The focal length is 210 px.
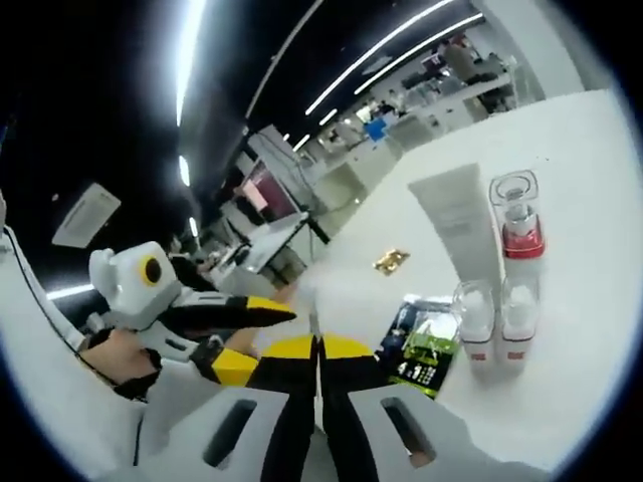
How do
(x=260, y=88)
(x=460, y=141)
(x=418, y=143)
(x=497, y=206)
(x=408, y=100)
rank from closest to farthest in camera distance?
(x=497, y=206) < (x=460, y=141) < (x=418, y=143) < (x=260, y=88) < (x=408, y=100)

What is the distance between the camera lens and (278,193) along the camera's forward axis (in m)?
0.707

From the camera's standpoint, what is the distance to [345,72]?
371.0cm

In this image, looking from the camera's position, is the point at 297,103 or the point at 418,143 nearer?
the point at 418,143

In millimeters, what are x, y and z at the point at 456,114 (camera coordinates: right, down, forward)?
(1410, -1295, 1540)

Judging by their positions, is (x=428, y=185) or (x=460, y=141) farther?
(x=460, y=141)

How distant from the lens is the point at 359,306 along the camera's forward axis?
381 mm

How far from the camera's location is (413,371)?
20.2 cm

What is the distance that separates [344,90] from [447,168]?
498.4 cm

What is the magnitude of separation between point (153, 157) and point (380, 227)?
127.84 inches

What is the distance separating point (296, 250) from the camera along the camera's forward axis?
1069 mm

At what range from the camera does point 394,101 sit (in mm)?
3958

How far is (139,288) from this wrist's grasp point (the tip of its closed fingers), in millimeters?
162

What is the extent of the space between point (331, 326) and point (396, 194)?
519 mm

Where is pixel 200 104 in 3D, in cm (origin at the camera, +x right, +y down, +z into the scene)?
(-39.4, -45.9, 52.3)

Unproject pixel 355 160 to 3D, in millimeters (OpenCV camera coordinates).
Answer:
(519, -1152, 2815)

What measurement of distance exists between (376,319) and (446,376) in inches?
6.47

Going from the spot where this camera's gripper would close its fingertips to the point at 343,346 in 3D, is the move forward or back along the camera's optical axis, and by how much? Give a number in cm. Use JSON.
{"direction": "back", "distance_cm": 3.7}

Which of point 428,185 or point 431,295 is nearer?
point 428,185

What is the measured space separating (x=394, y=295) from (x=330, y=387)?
1.013ft

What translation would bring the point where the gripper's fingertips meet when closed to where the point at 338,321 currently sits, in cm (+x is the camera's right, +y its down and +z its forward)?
(2.7, 9.7, 25.8)

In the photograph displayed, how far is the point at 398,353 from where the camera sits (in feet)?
0.781

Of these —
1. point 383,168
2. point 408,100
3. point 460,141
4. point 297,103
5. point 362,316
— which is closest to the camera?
point 362,316

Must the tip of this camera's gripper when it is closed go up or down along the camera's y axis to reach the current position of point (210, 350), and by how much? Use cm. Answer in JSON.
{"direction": "down", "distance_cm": 2.5}

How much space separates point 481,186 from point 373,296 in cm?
30.1

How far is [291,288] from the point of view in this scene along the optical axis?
0.660m

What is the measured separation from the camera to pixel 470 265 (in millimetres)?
149
